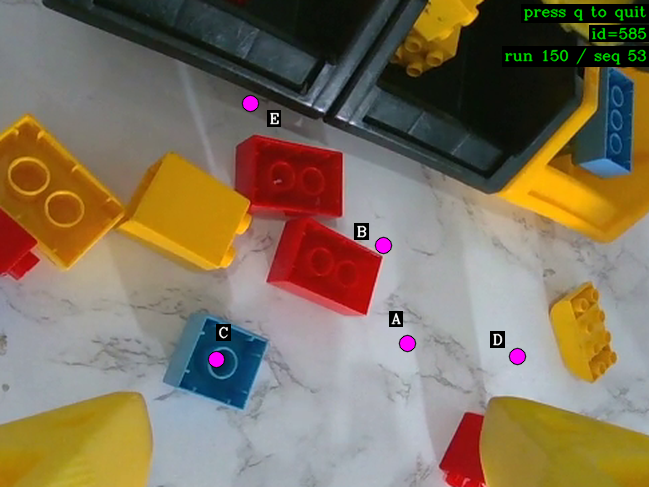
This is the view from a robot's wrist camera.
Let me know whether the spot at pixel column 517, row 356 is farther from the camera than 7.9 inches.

yes

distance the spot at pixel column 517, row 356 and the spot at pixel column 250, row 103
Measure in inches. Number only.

9.3

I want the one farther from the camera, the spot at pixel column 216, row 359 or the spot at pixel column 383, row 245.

spot at pixel column 383, row 245

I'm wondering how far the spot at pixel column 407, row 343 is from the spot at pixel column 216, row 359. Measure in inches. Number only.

4.9

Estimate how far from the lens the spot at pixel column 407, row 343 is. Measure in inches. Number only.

11.7

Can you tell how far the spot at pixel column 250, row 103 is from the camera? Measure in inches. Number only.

10.1

